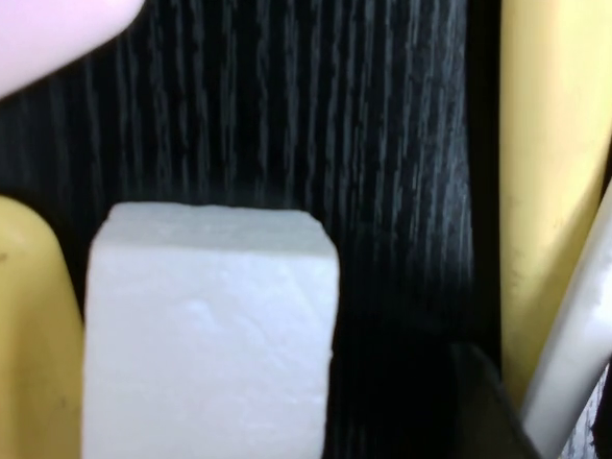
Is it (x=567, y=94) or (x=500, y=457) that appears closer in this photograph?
(x=500, y=457)

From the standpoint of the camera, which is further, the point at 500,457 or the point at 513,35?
the point at 513,35

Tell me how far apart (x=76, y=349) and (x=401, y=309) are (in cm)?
5.8

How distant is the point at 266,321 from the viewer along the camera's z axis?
0.087 meters

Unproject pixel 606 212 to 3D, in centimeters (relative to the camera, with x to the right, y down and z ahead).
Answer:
(5.0, -0.3, 10.7)

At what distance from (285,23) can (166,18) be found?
0.061 ft

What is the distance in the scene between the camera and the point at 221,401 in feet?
0.289

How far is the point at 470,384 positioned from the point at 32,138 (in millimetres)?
78

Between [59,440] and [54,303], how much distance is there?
0.024m

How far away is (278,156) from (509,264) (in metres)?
0.046

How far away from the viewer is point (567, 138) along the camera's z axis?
105 mm

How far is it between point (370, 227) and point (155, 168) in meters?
0.039

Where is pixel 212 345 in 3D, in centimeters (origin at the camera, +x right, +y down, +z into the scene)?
(-1.3, 1.6, 8.7)

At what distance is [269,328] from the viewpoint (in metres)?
0.088

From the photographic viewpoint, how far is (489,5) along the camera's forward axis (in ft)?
0.350

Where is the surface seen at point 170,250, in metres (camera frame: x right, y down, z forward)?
(-0.018, 0.003, 0.083)

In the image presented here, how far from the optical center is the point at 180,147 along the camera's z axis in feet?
0.340

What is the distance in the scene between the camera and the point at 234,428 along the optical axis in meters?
0.089

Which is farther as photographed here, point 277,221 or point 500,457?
point 277,221

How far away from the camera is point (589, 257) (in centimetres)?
10.9

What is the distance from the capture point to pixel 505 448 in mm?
78
